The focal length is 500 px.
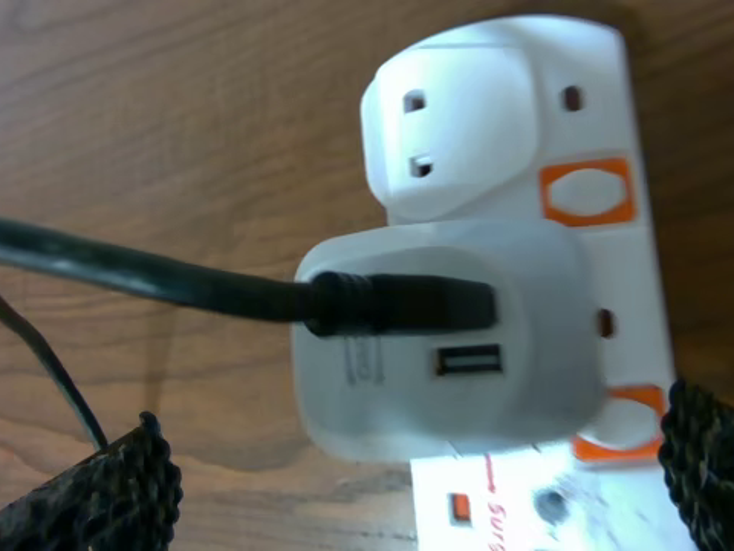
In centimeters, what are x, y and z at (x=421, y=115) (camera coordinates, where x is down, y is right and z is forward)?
(-4.3, 1.5, 13.2)

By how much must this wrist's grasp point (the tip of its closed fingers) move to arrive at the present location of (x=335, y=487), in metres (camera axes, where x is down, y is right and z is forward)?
(0.038, -0.017, 0.076)

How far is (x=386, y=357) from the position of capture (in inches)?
3.87

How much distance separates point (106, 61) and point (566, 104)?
0.226 m

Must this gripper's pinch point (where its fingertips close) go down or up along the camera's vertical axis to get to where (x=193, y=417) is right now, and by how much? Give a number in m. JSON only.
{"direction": "down", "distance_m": 0.022}

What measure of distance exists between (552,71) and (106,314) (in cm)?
21.2

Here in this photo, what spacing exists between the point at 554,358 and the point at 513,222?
28 millimetres

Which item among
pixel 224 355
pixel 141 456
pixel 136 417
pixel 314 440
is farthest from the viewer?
pixel 136 417

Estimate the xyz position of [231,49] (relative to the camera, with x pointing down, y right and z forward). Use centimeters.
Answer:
(-9.3, -5.5, 20.7)

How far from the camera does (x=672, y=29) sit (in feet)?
0.423

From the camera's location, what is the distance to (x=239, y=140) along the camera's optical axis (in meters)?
0.202

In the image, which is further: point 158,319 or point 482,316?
point 158,319

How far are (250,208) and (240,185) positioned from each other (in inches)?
0.43

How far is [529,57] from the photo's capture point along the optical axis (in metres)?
0.120

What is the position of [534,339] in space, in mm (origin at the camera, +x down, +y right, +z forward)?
(11, 29, 85)

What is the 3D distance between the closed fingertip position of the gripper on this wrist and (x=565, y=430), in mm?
31

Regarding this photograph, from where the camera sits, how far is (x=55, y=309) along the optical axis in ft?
0.831

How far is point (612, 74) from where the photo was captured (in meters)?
0.116

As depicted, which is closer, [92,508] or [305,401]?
[92,508]

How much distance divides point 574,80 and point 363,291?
8.9 cm

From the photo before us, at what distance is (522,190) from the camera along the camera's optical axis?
0.119 metres

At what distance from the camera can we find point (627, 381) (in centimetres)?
10.9

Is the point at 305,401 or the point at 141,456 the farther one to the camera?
the point at 305,401

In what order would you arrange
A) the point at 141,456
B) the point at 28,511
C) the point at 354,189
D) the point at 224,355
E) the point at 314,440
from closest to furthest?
the point at 28,511
the point at 141,456
the point at 314,440
the point at 354,189
the point at 224,355

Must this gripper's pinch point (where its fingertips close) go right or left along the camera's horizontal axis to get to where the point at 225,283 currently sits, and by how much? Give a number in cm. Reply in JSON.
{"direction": "left", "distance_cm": 2.2}

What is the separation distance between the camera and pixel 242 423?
0.629 feet

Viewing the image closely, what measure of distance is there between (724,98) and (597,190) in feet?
0.155
